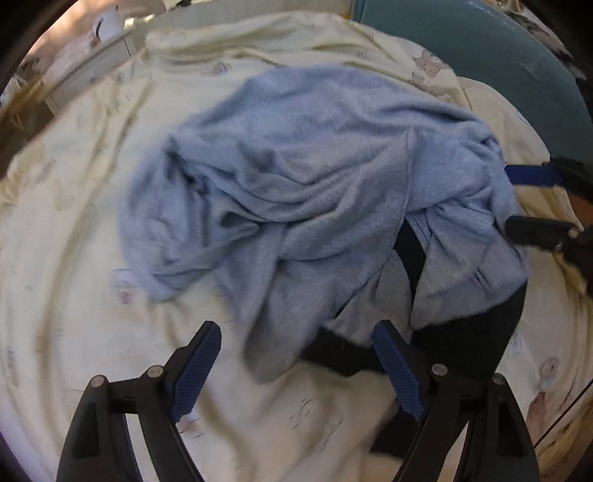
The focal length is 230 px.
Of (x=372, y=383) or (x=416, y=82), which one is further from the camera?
(x=416, y=82)

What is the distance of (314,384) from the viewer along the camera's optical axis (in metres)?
0.128

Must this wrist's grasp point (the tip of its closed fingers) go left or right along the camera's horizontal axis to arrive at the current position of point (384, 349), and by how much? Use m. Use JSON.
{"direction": "right", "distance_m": 0.039}

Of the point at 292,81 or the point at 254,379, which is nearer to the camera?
the point at 254,379

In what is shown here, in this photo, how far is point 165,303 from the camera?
0.136 m

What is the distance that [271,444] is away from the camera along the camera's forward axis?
0.364 ft

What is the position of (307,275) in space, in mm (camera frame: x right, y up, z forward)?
(5, -10, 139)

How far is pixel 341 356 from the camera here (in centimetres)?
12.8

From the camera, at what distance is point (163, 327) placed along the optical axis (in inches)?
5.15

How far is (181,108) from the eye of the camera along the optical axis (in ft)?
0.650

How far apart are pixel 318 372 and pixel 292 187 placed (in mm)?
117

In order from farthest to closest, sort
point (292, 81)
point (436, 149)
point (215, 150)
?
point (292, 81), point (215, 150), point (436, 149)

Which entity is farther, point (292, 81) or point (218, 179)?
point (292, 81)

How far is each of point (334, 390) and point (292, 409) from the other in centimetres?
3.0

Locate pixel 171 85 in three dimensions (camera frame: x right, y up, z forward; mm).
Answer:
(-182, 247, 218)

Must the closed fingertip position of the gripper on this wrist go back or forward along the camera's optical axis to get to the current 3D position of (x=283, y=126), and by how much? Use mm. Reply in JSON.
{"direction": "forward", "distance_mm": 26}

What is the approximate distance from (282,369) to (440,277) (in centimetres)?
10.8

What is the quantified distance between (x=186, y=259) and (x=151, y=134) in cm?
17.0

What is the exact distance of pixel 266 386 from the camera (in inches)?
4.93

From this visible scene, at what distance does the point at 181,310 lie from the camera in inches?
5.35

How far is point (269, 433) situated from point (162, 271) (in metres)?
0.129

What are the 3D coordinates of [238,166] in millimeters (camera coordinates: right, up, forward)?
(-39, 60, 137)

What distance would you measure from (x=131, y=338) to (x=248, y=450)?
11.2cm

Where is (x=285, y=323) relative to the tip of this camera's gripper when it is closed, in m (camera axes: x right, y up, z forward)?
(-0.007, -0.004, 0.002)

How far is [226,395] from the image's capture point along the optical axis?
0.398 feet

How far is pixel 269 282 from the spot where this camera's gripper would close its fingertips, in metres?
0.028

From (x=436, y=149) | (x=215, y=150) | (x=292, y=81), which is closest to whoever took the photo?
(x=436, y=149)
